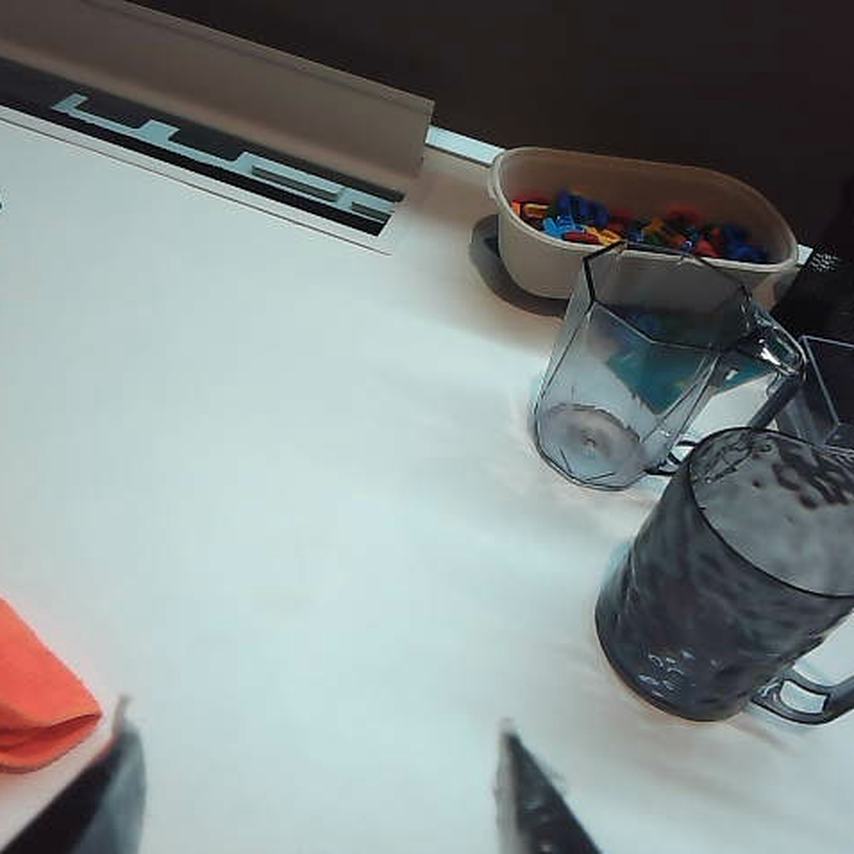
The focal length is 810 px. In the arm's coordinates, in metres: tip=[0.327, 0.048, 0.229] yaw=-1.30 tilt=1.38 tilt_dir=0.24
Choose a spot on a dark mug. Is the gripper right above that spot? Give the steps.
Dark mug: at (767, 544)
Going straight down, the gripper lands: below the image
Gap right in the image ≈ 0.193 m
Gap up in the image ≈ 0.178 m
Image right, in the arm's axes = (cos(yaw), sin(yaw)) = (cos(-1.30), sin(-1.30)) = (0.267, -0.964)
Image up, in the arm's axes = (-sin(yaw), cos(yaw)) = (0.964, 0.267)
Move = gap right × image right + gap up × image up = 0.193 × (0.267, -0.964) + 0.178 × (0.964, 0.267) = (0.223, -0.139) m
Goal = tip + move = (0.327, 0.048) + (0.223, -0.139) = (0.550, -0.091) m
Distance to move = √(0.223² + (-0.139)²) = 0.263 m
Lined up (within 0.02 m)? 0.263 ≥ 0.02, so no
